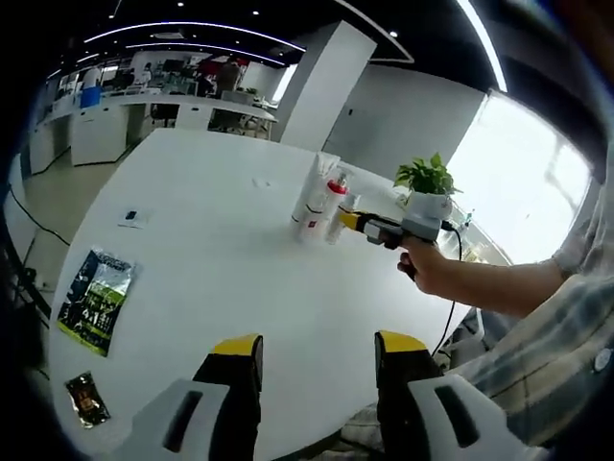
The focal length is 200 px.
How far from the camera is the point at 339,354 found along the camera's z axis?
26.1 centimetres

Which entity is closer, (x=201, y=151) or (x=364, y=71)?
(x=201, y=151)

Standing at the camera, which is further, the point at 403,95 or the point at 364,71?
the point at 364,71

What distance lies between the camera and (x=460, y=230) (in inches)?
39.60

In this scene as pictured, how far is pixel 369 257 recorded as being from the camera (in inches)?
19.47

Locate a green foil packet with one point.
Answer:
(96,303)

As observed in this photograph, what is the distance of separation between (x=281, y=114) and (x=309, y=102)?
466 millimetres

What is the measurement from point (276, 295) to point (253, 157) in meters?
0.615

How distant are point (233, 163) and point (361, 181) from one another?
2.384 ft

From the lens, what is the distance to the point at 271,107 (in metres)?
4.148

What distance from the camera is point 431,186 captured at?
0.915 metres

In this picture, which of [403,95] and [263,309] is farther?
[403,95]

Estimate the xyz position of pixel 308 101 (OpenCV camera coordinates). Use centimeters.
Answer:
(-9.8, -187.1, 220.0)

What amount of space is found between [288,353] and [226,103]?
118.36 inches

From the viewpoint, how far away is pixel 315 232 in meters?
0.420

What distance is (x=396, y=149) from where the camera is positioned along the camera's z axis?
2500 mm

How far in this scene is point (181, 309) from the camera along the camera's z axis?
0.692ft

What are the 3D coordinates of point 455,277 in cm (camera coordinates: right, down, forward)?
(19.9, 4.8, 23.8)
